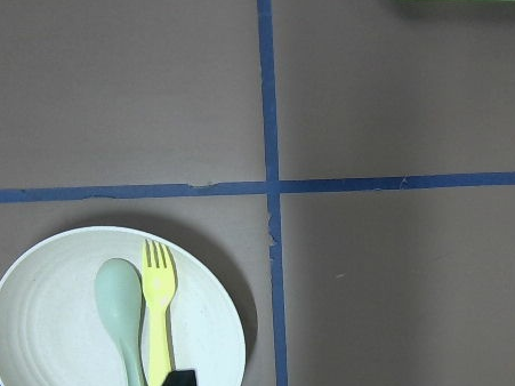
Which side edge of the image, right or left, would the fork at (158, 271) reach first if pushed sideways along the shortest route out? left
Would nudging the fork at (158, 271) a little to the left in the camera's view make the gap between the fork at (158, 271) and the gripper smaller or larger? larger
